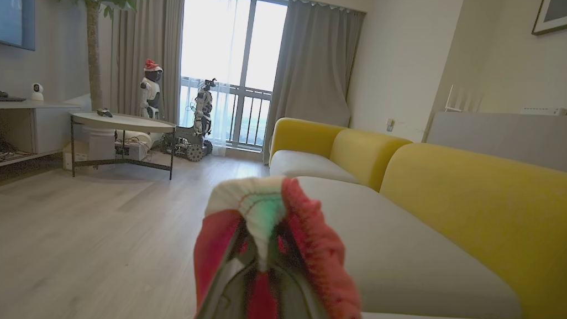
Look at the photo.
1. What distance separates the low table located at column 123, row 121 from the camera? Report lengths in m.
approximately 2.033m
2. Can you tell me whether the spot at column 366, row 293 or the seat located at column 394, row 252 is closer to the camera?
the spot at column 366, row 293
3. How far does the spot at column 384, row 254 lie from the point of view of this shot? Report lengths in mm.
approximately 823mm
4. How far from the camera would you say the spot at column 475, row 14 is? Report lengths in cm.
approximately 197.6cm
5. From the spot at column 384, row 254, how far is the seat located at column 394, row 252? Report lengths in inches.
approximately 1.8in
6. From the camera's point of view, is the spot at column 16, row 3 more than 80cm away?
yes
